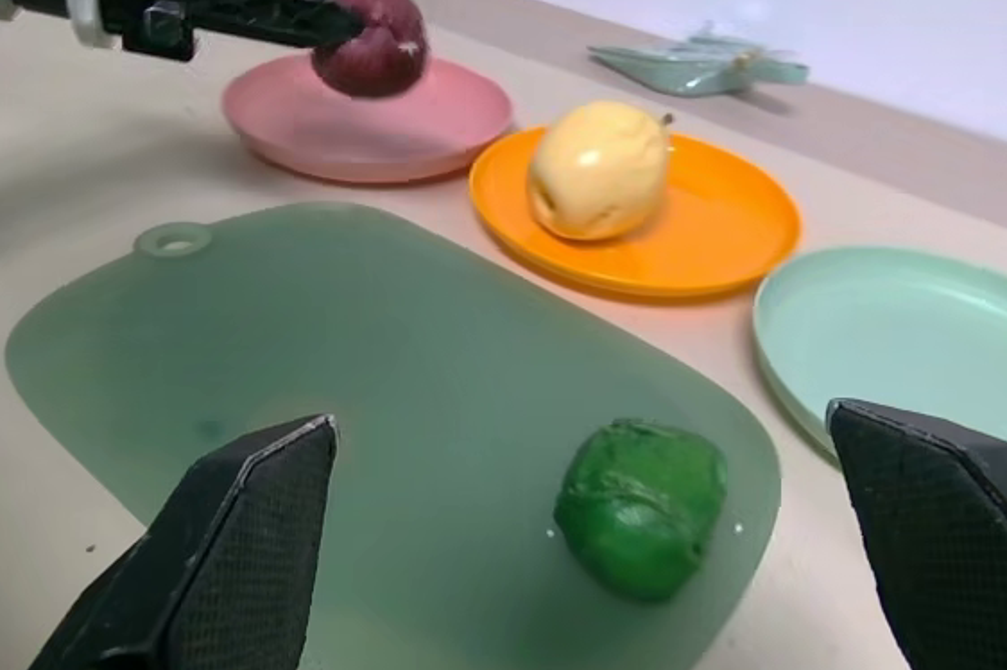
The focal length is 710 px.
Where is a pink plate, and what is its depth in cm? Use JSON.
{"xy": [421, 133], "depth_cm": 48.0}
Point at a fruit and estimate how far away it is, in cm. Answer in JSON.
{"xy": [597, 176], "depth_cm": 36.5}
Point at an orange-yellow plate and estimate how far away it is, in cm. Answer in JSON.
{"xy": [724, 230], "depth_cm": 42.0}
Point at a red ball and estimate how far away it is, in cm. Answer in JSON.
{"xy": [377, 65], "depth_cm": 33.7}
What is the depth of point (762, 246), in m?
0.408
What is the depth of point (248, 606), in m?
0.070
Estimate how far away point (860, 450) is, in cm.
9.1
